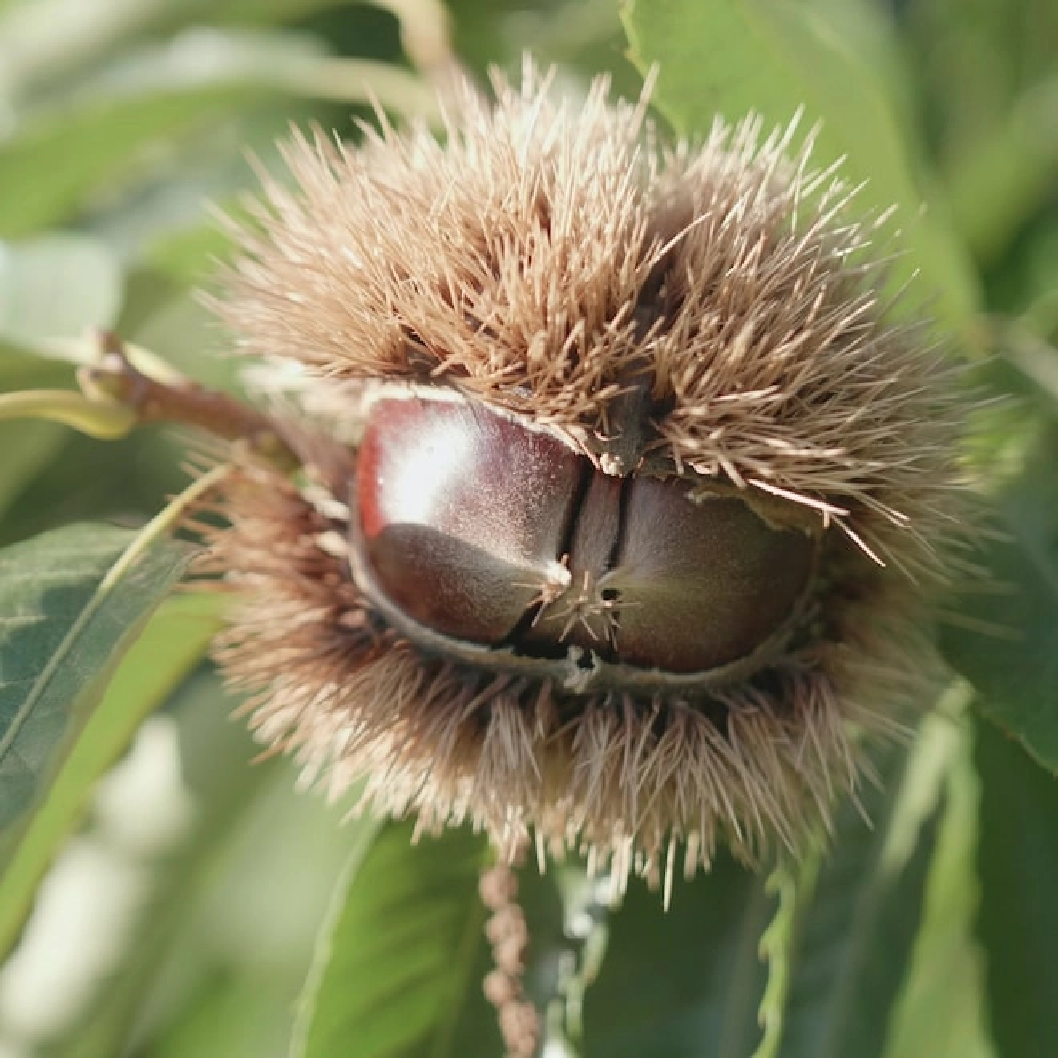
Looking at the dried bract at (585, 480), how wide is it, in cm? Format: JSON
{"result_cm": 8.0}
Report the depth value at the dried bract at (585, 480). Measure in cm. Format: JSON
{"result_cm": 21.5}
